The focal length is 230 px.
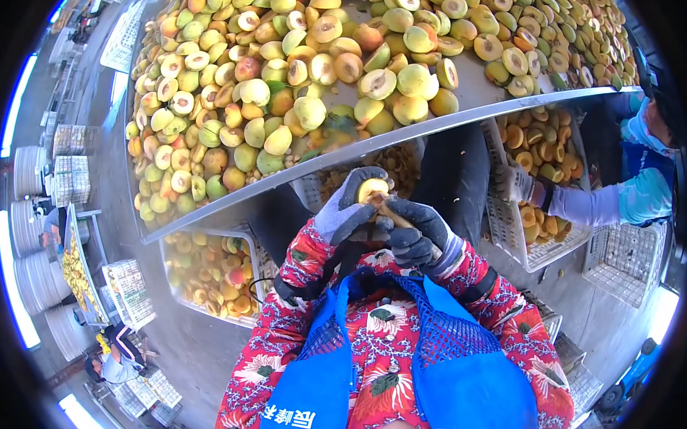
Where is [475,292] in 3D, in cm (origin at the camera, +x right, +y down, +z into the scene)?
(20.2, 12.2, 29.2)

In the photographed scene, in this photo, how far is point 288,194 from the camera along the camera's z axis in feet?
1.812

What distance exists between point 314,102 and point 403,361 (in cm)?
40.2

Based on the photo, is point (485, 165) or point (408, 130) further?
point (485, 165)

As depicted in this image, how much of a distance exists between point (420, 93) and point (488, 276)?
31.0 centimetres

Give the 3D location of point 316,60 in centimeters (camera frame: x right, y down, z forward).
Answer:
(-5.0, -28.1, 34.2)

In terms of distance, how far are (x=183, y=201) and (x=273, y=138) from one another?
29.1 cm

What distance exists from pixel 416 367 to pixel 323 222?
0.733 feet

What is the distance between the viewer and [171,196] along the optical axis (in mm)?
448

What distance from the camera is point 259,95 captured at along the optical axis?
0.361 metres

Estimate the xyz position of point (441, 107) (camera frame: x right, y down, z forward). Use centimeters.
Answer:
(17.5, -19.0, 34.7)

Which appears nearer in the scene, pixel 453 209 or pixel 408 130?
pixel 408 130

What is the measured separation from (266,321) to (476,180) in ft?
1.542

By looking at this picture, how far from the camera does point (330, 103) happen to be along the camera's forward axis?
0.402 metres

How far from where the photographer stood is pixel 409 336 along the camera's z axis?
241 mm

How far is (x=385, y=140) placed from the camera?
1.153ft

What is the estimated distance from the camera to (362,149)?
35.8 cm

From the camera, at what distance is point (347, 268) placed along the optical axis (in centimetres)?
46.8

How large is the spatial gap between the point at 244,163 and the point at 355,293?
1.084 ft

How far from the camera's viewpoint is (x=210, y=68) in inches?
14.62
